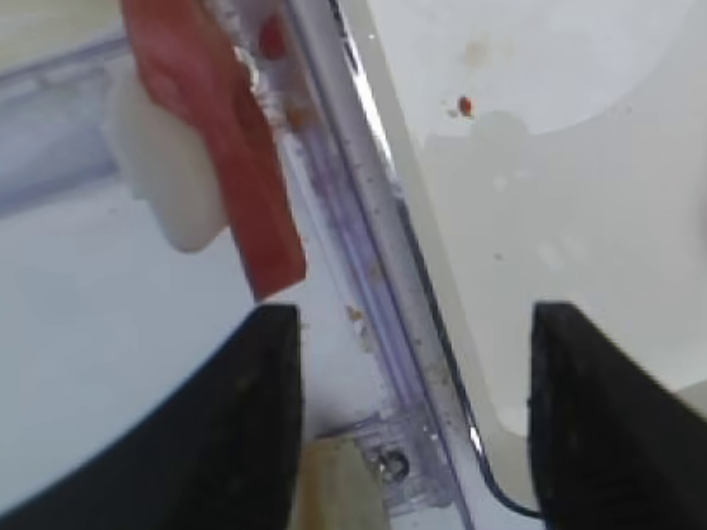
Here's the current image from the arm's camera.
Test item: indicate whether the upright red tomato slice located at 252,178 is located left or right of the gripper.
left
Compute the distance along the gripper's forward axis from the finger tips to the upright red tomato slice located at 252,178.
2.0 in
